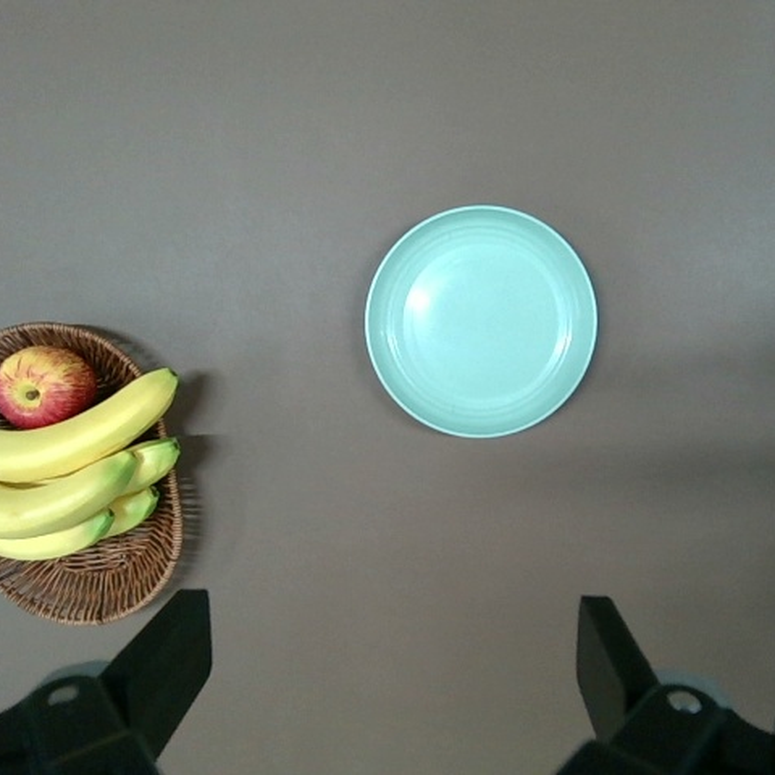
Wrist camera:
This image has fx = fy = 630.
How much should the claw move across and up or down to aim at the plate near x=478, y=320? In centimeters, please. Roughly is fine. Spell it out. Right: five centimetres, up: nine centimetres.
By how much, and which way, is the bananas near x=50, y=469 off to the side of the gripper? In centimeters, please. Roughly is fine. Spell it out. Left: thirty centimetres.
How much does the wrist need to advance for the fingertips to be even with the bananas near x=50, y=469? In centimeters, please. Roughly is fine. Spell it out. Thirty-three centimetres.
